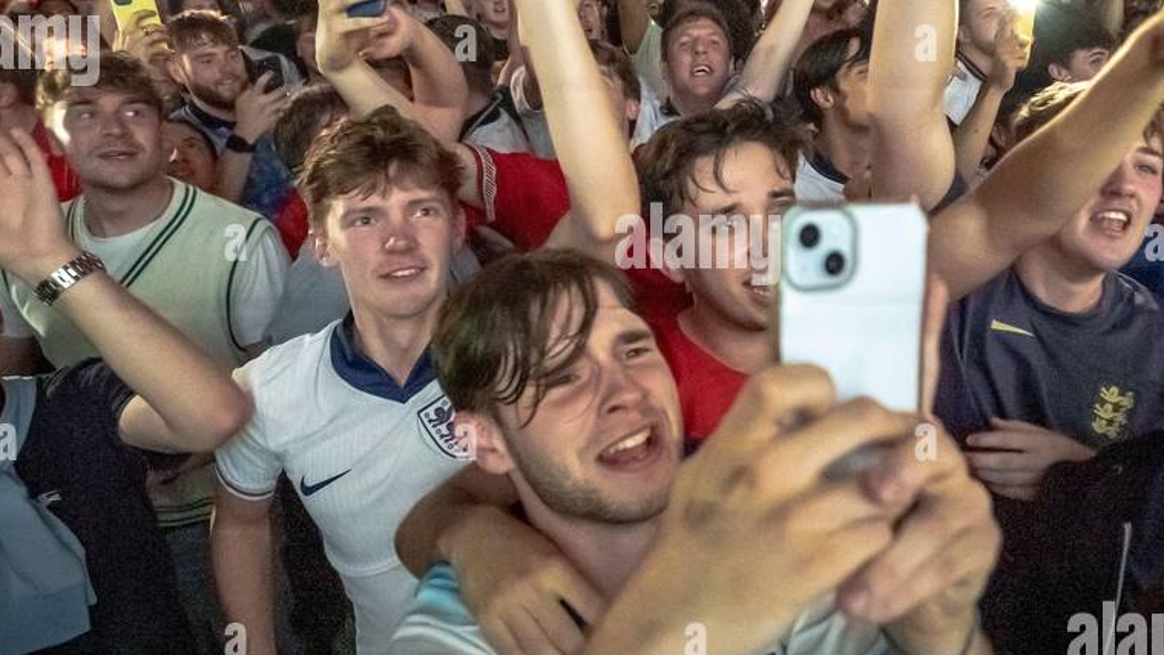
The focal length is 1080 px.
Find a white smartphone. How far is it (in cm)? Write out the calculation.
Location: (856, 295)
Edge pixels: (838, 204), (894, 411)
Apparent span = √((894 - 838)² + (411 - 204)²) = 214 px
Real span ≈ 12.0 cm
Distance = focal length · real span / apparent span = 1080 · 12.0 / 214 = 60.6 cm
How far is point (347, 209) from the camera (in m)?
1.249
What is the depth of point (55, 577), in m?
1.061
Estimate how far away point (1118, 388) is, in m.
1.256
